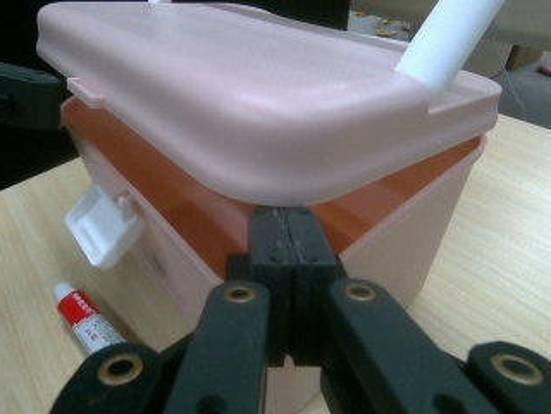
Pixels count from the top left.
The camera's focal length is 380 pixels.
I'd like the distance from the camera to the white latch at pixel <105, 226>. 17.5 cm.
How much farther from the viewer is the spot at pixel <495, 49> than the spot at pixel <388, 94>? 159.5 cm.
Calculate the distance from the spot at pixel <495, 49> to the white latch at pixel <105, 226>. 196.8 cm.
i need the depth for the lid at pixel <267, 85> 9.6 cm.
